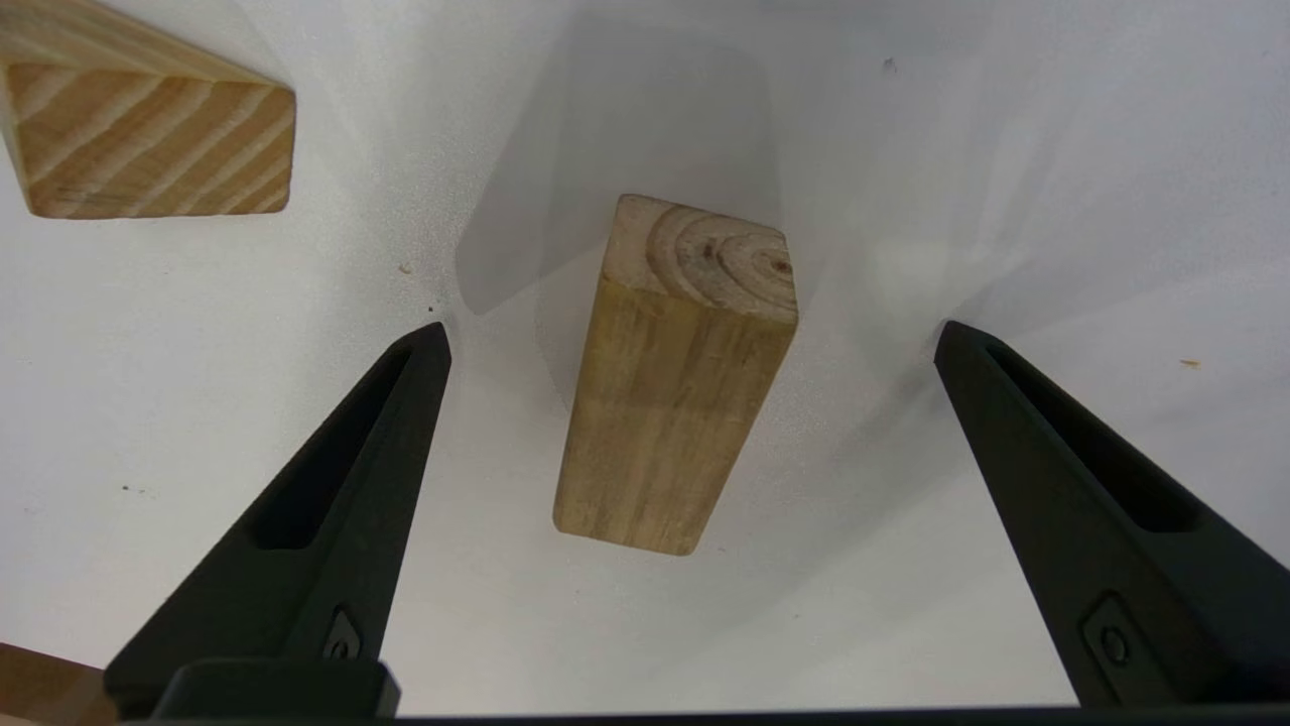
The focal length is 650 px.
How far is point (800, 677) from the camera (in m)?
0.22
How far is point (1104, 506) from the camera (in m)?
0.08
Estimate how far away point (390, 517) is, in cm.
9.5
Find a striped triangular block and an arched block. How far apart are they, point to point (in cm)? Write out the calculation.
Striped triangular block: at (151, 131), depth: about 9.8 cm
Arched block: at (675, 373), depth: about 10.0 cm
Difference in the image plane: about 8.8 cm
Depth difference = 10.0 - 9.8 = 0.2 cm
Distance = sqrt(difference in the image plane^2 + depth difference^2) = sqrt(8.8^2 + 0.2^2) = 8.8 cm
